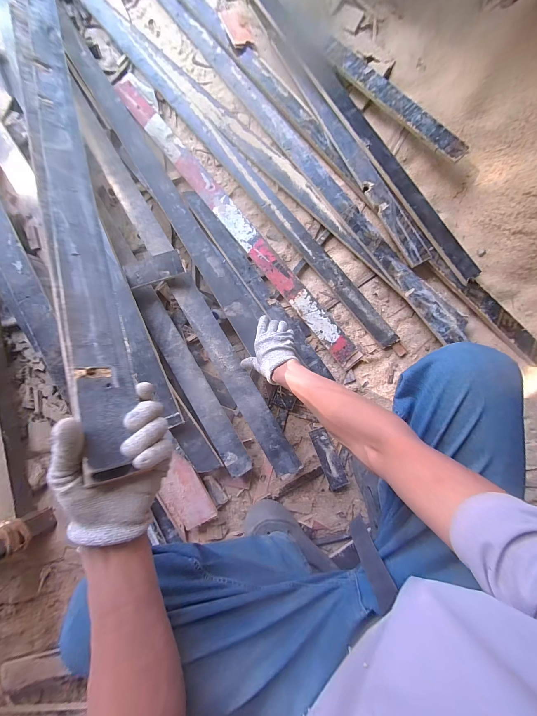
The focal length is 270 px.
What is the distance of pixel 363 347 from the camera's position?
703 mm

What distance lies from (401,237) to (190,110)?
2.277 feet

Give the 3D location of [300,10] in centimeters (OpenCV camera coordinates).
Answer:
(8.7, -96.2, 75.0)

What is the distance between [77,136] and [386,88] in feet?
2.335

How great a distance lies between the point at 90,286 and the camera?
365 millimetres

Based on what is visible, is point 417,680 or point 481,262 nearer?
point 417,680

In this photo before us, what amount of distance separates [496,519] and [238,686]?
386 mm

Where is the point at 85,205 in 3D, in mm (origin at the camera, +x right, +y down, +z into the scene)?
(-290, -242, 431)

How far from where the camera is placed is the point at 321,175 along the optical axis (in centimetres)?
69.9

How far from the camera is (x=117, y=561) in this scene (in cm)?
28.5

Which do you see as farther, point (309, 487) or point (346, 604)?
point (309, 487)

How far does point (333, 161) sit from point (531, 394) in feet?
2.528

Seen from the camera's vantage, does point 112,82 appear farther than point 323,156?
Yes

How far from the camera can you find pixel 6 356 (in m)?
0.780

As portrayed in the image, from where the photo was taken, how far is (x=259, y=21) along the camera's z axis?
2.522 ft

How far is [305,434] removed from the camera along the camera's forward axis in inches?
28.20

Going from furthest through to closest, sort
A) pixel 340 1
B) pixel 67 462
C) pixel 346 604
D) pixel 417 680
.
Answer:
pixel 340 1 → pixel 346 604 → pixel 67 462 → pixel 417 680

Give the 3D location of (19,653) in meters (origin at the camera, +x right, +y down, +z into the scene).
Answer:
(-0.681, 0.808, 0.740)

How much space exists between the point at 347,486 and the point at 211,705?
0.457 metres

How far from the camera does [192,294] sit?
712 mm

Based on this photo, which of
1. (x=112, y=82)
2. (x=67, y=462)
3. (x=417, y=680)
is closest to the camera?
(x=417, y=680)

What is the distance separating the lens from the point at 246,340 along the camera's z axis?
0.696 meters

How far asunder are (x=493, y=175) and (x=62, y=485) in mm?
1018
